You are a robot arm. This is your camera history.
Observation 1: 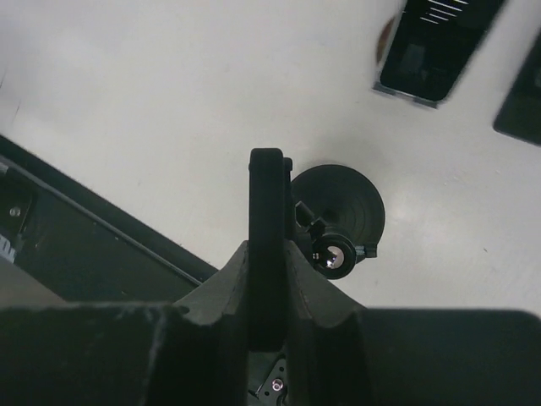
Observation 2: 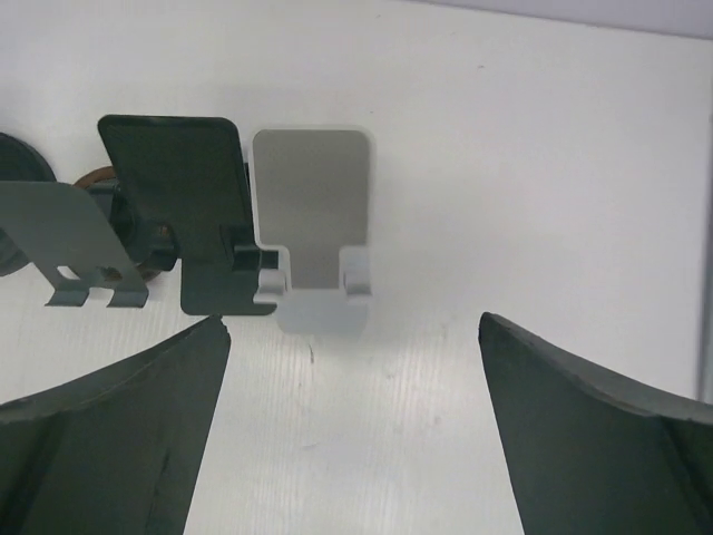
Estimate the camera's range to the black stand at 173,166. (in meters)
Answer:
0.224
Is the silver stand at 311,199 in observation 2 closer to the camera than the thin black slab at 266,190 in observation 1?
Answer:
No
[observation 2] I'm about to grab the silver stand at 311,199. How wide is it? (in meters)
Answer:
0.060
